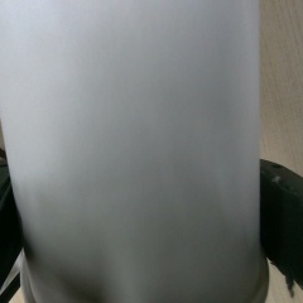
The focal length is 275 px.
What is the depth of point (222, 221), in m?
0.062
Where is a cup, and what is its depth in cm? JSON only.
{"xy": [130, 145], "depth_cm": 5.5}
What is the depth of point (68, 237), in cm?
6.2
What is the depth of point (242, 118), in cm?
6.0
